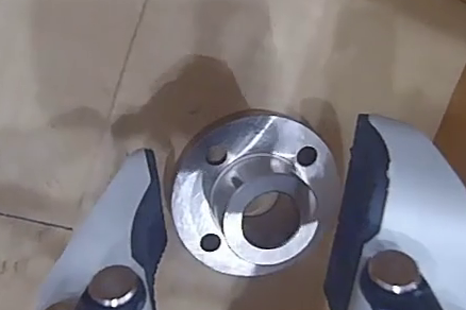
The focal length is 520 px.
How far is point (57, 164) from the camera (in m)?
0.153
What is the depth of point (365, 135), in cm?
11.8
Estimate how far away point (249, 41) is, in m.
0.156
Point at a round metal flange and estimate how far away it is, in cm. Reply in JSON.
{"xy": [215, 201], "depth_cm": 16.0}
